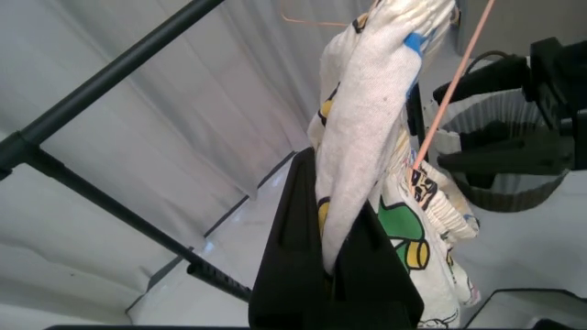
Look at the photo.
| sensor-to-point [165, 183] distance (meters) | 1.41 |
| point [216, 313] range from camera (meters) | 1.35 |
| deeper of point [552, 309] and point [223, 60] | point [223, 60] |
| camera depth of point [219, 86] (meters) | 1.36 |
